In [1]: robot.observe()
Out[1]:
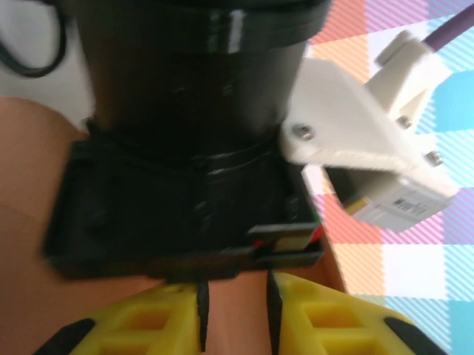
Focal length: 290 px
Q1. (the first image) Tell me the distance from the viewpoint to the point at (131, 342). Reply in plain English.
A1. The z-distance from the camera to the point at (131, 342) is 56 mm.

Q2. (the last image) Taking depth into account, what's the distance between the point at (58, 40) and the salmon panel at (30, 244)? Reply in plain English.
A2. Measured in 3D, the distance from the point at (58, 40) to the salmon panel at (30, 244) is 89 mm.

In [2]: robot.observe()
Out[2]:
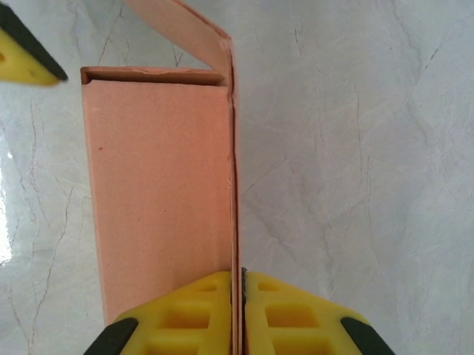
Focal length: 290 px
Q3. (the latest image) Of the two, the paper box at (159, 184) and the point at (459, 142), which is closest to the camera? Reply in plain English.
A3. Weighing the paper box at (159, 184) against the point at (459, 142) for camera distance, the nearer is the paper box at (159, 184).

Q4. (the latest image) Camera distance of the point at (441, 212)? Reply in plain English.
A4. The point at (441, 212) has a depth from the camera of 244 mm.

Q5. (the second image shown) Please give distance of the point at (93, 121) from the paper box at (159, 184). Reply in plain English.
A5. A string stretched from the point at (93, 121) to the paper box at (159, 184) would measure 23 mm.

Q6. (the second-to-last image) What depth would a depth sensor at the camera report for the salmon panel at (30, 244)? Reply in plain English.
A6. The photo places the salmon panel at (30, 244) at a depth of 110 mm.

